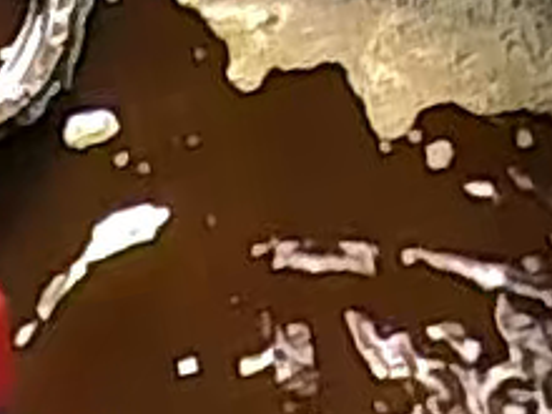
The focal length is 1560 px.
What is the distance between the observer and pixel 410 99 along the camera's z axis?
21.49 inches

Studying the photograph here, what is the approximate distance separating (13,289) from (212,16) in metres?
0.13

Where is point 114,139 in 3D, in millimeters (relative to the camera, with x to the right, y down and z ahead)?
(-56, -23, 537)

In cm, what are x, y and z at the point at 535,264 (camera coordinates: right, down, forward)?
(8.4, 1.9, 51.9)

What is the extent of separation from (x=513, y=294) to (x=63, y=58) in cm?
17.5

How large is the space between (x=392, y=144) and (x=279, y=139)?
1.51 inches

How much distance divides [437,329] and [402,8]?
125 millimetres

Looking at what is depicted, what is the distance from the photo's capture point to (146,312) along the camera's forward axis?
50.4 centimetres

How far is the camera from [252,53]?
1.818 ft

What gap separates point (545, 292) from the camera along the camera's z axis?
51.5cm

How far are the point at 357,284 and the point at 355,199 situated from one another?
0.03 meters

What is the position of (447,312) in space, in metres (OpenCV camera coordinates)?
(0.055, 0.034, 0.509)

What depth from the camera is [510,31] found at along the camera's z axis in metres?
0.56

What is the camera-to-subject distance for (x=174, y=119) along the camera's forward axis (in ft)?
1.78

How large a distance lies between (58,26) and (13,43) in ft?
0.06

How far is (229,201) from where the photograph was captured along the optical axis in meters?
0.53

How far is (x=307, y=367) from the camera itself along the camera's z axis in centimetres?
49.6

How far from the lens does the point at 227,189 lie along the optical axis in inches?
20.86

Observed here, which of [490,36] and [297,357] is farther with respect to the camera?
[490,36]
